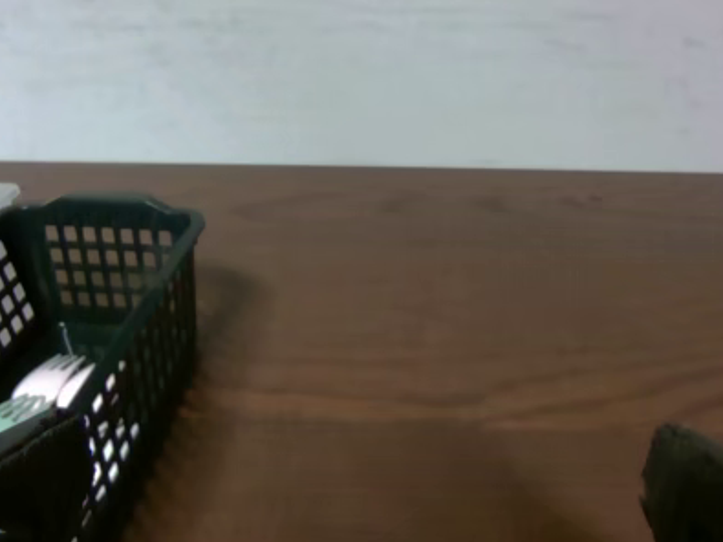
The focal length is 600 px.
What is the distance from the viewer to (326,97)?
0.58 metres

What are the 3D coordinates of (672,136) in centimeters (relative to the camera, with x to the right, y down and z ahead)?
(31.1, -13.5, 58.5)

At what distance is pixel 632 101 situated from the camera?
56.7 centimetres

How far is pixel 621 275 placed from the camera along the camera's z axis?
44.9cm

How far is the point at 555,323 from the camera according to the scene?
0.40 m

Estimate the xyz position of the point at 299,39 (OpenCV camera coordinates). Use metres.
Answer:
(-0.058, -0.217, 0.546)

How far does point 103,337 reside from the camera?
383 mm

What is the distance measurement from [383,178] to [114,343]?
385 mm

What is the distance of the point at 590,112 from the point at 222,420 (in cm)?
45.5

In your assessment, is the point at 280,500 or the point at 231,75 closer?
the point at 280,500

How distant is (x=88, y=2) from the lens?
538mm

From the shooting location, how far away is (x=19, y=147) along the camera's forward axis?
62.6 centimetres

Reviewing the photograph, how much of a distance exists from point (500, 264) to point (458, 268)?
1.34 inches

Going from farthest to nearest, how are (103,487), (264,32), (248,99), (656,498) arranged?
(248,99)
(264,32)
(103,487)
(656,498)

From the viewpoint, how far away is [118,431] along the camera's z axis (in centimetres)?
27.0

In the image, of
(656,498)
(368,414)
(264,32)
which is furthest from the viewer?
(264,32)

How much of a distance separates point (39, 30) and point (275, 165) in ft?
0.84

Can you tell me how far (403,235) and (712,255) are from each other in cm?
24.8

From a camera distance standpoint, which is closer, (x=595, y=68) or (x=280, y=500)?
(x=280, y=500)

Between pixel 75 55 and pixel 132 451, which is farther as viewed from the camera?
pixel 75 55

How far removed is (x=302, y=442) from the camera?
317 millimetres

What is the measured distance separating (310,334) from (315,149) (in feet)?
0.90

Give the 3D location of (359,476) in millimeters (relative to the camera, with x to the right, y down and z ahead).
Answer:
(-1, 102, 299)
